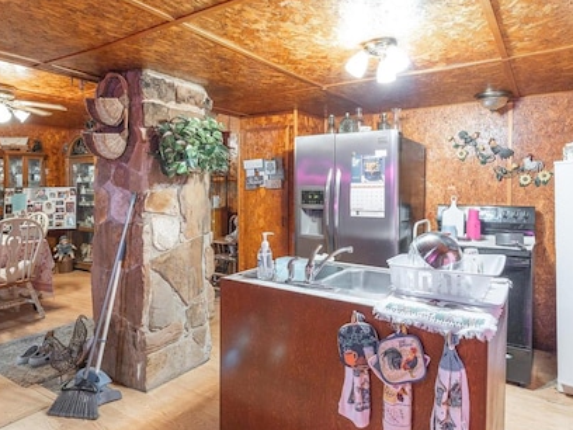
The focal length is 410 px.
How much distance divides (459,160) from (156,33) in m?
2.56

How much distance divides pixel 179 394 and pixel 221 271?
258 cm

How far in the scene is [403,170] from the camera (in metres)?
3.02

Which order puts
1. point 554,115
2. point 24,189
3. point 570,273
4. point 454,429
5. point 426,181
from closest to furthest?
point 454,429
point 570,273
point 554,115
point 426,181
point 24,189

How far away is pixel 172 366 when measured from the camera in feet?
9.06

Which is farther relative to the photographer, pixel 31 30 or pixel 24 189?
pixel 24 189

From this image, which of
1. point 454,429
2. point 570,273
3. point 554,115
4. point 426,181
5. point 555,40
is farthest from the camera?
point 426,181

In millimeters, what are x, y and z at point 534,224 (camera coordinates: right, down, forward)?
(1907, 71, 2988)

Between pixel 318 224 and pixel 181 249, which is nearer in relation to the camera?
pixel 181 249

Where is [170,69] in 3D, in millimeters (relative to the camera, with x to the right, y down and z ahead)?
(-704, -894, 2588)

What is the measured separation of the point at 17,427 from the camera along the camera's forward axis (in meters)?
2.24

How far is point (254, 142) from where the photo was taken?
13.4ft

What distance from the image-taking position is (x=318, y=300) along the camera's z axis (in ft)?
5.26

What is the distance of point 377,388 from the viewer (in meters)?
1.48

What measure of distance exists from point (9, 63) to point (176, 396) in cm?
234

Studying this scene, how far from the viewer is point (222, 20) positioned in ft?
6.07

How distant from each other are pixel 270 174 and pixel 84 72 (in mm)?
1743

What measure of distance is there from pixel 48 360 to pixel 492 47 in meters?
3.47

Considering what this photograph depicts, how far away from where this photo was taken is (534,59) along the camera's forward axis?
2.24 m

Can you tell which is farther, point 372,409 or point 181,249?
point 181,249

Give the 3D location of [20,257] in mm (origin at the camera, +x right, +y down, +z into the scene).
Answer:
(-2450, 401, 3979)

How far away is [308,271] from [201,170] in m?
1.34

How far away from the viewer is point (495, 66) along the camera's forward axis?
7.81ft
